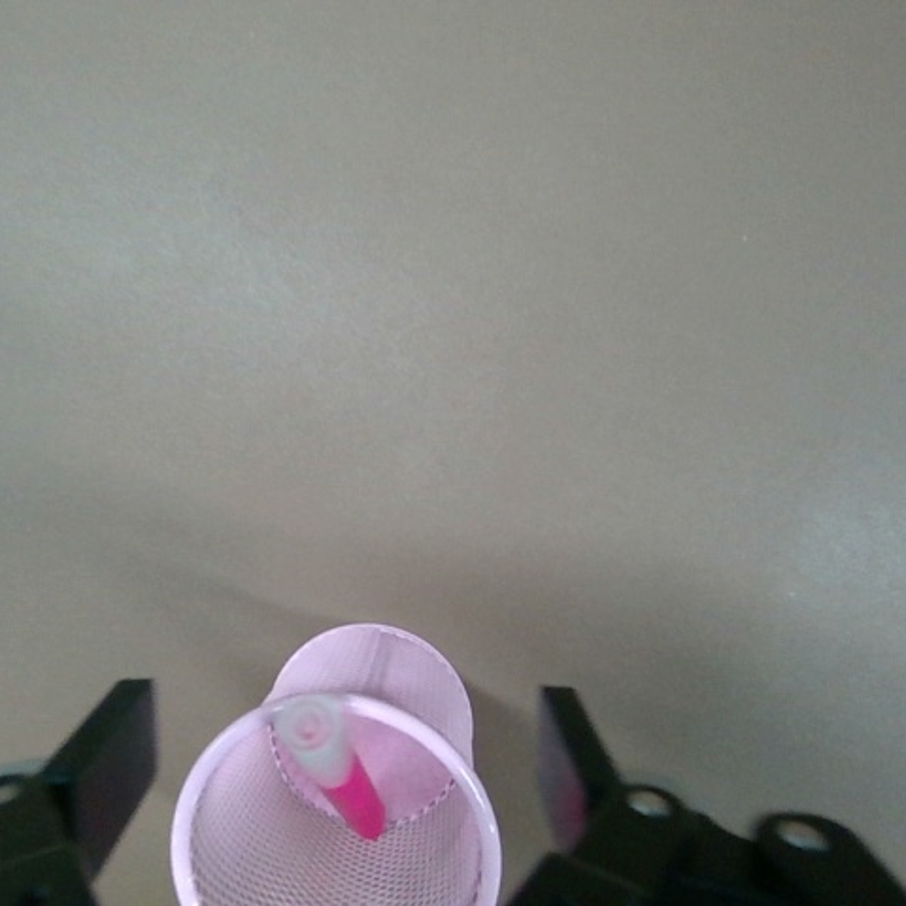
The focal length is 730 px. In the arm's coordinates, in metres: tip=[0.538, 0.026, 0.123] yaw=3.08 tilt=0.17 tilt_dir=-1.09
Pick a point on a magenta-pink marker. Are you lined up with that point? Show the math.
Magenta-pink marker: pixel (308, 725)
Spot straight below the gripper: (369, 688)
Offset right in the image: about -0.013 m
Offset up in the image: about -0.004 m
Image right, in the arm's axes = (cos(yaw), sin(yaw)) = (cos(3.08), sin(3.08)) = (-0.998, 0.062)
Image up, in the arm's axes = (-sin(yaw), cos(yaw)) = (-0.062, -0.998)
Move = offset right * image right + offset up * image up = -0.013 * (-0.998, 0.062) + (-0.004) * (-0.062, -0.998) = (0.013, 0.003) m
Target = tip + move = (0.538, 0.026) + (0.013, 0.003) = (0.551, 0.029) m
Distance to move = sqrt(0.013^2 + 0.003^2) = 0.013 m
Lined up (within 0.02 m)? 0.013 < 0.02, so yes
